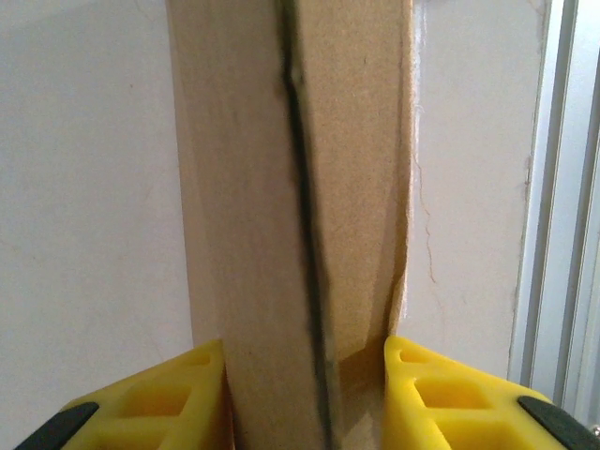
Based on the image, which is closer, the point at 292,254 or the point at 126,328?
the point at 292,254

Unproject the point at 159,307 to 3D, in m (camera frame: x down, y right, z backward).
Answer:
(0.054, -0.090, -0.236)

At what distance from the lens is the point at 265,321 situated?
0.079 m

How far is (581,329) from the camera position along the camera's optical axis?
0.275 m

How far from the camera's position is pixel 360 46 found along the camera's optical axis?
0.074 meters

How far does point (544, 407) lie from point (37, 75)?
264 millimetres

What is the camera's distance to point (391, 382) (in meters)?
0.071

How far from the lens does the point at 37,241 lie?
0.723ft

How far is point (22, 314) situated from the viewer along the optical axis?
0.744 ft

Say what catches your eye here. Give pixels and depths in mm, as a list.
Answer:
- paper box (356,187): 80 mm

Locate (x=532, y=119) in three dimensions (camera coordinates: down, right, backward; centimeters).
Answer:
(-7.0, 15.5, -24.4)

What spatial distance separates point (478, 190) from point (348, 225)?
20.1 centimetres

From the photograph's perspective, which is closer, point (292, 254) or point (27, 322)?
point (292, 254)

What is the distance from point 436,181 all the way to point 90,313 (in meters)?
0.239

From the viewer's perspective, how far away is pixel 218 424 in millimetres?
71

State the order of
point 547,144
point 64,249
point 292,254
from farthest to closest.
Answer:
point 547,144 → point 64,249 → point 292,254

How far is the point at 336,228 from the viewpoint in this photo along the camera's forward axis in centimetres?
7.9

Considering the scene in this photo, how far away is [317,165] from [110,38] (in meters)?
0.197
